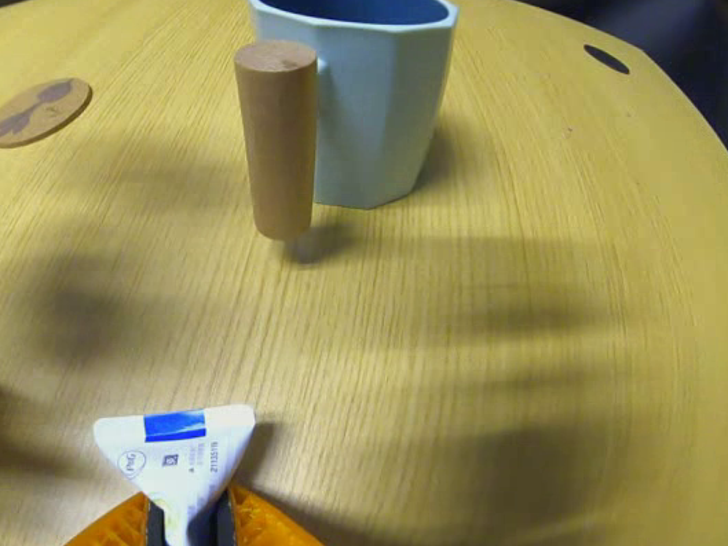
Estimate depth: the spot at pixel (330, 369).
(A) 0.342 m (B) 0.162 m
B

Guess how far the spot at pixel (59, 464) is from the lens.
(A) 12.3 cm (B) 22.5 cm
A

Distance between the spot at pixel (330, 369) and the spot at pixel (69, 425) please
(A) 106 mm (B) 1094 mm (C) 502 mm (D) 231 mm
A

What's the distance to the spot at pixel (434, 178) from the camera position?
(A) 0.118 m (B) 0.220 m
B

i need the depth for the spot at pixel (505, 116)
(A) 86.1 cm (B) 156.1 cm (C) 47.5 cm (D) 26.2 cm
D

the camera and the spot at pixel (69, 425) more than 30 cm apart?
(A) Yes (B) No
B

